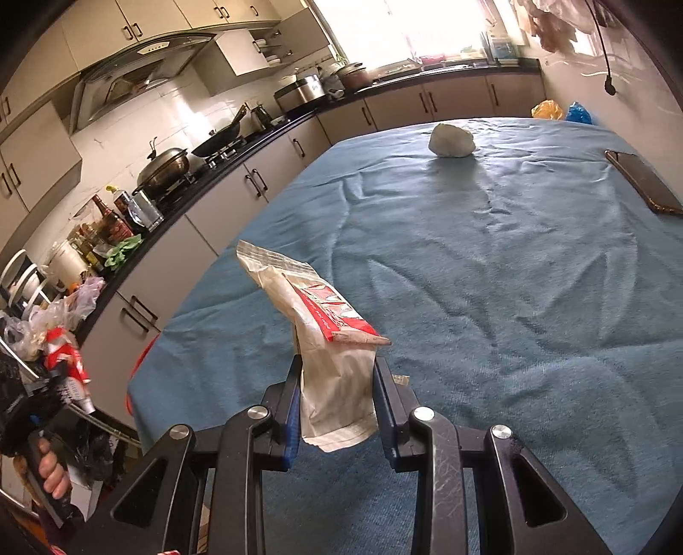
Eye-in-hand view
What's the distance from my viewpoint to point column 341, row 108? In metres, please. Close to 1.341 metres.
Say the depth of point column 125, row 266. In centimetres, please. Point column 125, row 266 sits about 67.2 centimetres away.
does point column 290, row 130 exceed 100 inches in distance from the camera No
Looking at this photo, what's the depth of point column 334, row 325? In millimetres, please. The camera is 113 millimetres from point column 334, row 325.
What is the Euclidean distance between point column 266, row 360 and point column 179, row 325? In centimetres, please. I get 17.9 centimetres.
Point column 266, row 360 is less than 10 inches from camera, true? Yes
